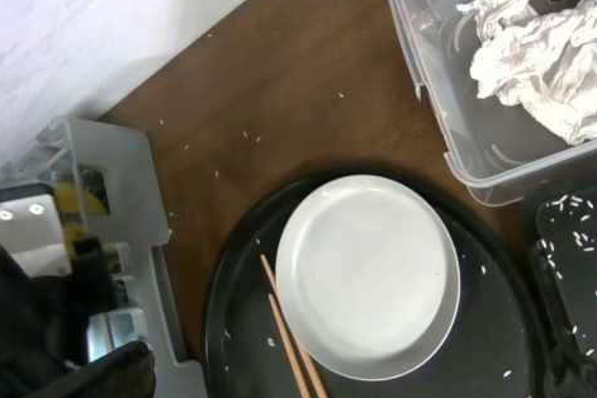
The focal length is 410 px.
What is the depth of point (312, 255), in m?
0.418
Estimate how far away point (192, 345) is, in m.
0.503
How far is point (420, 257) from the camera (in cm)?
36.8
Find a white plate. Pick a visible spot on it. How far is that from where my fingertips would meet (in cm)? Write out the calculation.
Where the fingertips would meet: at (346, 365), depth ≈ 9.5 cm
White plate: at (366, 265), depth ≈ 39.3 cm
Forward = object depth - fingertip depth = 39.3 - 9.5 = 29.8 cm
Right of the fingertips ≈ 1.9 cm
Down from the fingertips ≈ 1.4 cm
Total distance = √(forward² + right² + down²) = √(29.8² + 1.9² + 1.4²) = 29.9 cm
